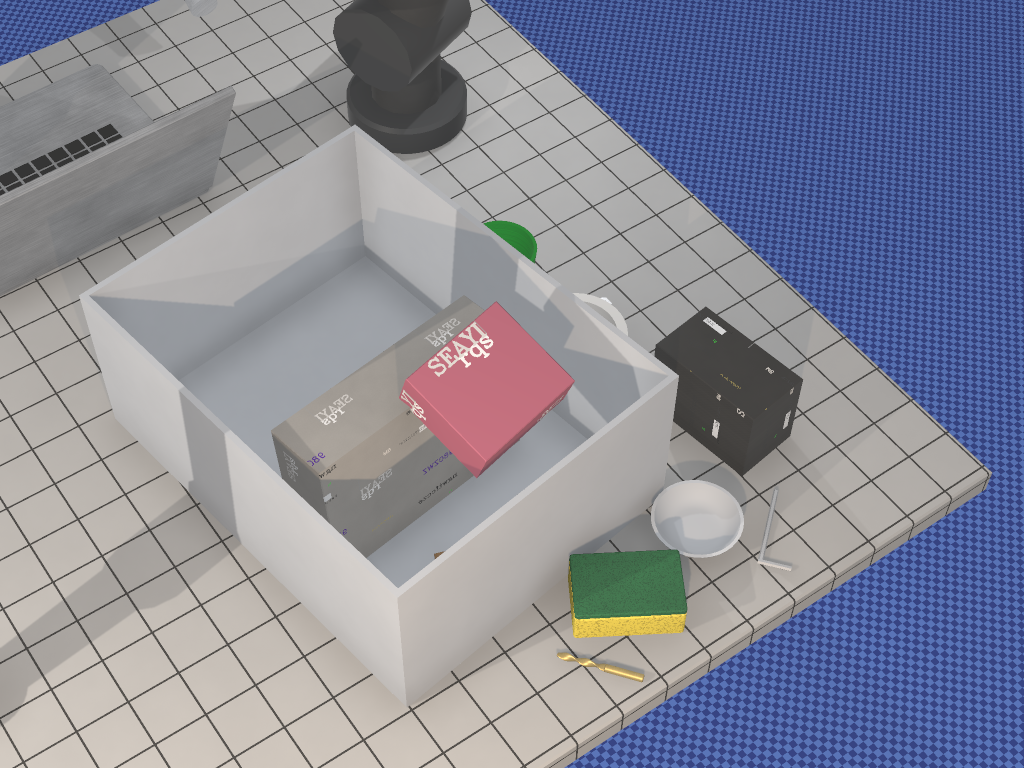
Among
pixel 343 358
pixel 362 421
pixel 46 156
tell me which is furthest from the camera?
pixel 46 156

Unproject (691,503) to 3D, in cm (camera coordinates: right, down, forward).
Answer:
(15.7, 10.4, 147.5)

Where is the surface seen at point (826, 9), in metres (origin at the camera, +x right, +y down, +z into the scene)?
(0.557, -0.663, 2.988)

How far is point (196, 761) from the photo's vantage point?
132.7 centimetres

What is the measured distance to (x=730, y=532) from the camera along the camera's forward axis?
145.2 cm

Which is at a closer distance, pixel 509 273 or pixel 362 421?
pixel 362 421

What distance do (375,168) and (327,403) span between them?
0.900 feet

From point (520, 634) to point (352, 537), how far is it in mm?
161

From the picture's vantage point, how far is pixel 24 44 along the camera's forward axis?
291.4cm

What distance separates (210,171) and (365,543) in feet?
1.494

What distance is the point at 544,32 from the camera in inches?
115.92

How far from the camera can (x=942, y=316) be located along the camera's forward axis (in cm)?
254.8

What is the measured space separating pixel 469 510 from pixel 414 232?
266 millimetres

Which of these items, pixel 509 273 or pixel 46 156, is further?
pixel 46 156

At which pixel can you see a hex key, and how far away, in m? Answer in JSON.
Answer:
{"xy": [766, 537], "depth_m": 1.455}

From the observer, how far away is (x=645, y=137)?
9.131 feet

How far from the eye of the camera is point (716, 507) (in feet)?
4.825

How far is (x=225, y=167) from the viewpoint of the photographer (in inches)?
68.30

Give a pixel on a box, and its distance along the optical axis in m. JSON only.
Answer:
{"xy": [486, 389], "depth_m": 1.330}
